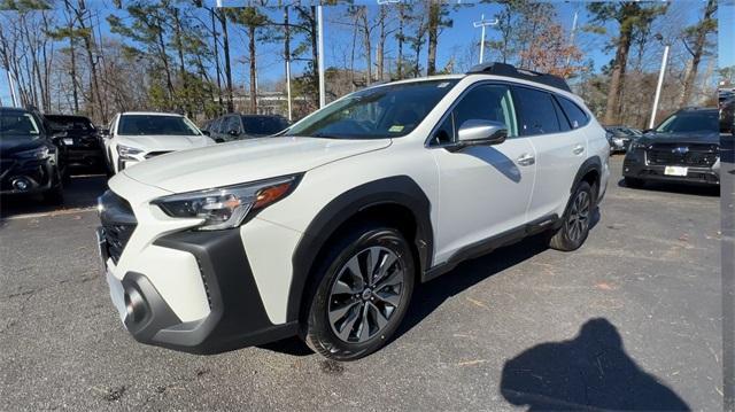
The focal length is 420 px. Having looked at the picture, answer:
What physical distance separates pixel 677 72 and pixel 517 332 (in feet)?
115

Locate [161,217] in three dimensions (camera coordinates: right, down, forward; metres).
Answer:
(-0.93, 0.05, 1.90)

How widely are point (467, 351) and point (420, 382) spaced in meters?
0.46

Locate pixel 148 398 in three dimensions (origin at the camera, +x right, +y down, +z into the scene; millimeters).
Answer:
(-1105, 974, 2121)

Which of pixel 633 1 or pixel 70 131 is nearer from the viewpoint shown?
pixel 70 131

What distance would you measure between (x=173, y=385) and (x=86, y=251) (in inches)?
113

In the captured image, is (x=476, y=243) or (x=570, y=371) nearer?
(x=570, y=371)

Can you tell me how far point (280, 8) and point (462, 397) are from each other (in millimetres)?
21772

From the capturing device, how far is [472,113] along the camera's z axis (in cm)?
302

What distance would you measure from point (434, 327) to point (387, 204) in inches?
40.3

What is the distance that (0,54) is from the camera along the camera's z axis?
28812mm

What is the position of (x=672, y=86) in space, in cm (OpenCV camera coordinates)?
(2256, -884, 3108)

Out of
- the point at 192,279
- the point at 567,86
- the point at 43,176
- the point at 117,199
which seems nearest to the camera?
the point at 192,279

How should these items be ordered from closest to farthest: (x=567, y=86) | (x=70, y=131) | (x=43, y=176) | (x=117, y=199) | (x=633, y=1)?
1. (x=117, y=199)
2. (x=567, y=86)
3. (x=43, y=176)
4. (x=70, y=131)
5. (x=633, y=1)

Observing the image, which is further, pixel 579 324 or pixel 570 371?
pixel 579 324

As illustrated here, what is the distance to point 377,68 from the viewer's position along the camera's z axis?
24.5 metres

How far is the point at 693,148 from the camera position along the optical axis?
24.3 feet

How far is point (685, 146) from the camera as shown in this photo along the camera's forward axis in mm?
7488

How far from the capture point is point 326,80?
26344mm

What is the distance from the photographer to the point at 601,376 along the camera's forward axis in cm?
236

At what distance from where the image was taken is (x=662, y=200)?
7.64m

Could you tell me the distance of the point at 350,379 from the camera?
2.31 metres

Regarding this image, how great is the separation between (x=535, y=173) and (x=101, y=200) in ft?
10.1
